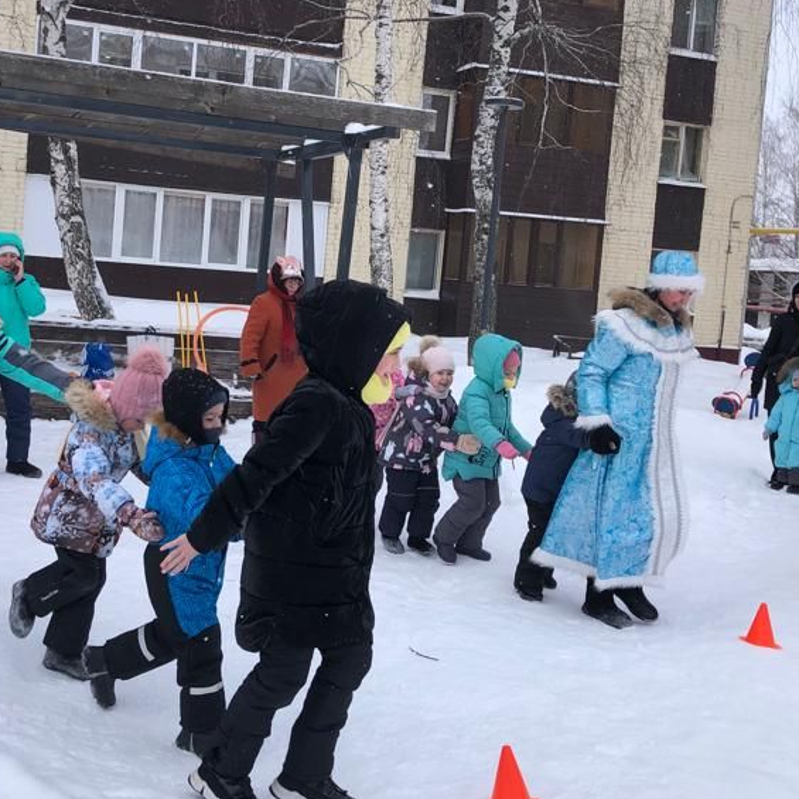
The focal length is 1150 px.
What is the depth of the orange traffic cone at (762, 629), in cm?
592.2
